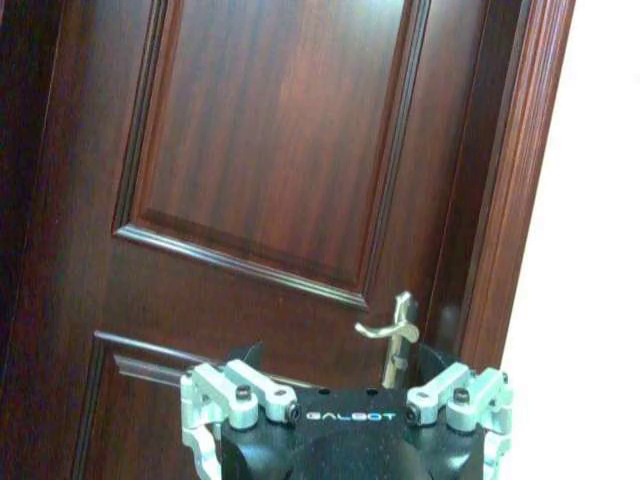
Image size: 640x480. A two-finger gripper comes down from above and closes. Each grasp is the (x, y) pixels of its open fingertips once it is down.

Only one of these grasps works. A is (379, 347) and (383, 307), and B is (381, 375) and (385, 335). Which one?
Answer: A

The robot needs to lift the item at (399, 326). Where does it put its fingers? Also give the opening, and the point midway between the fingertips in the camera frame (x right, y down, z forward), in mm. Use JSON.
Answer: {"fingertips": [[382, 308], [382, 346]], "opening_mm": 52, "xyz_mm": [103, 112, 585]}

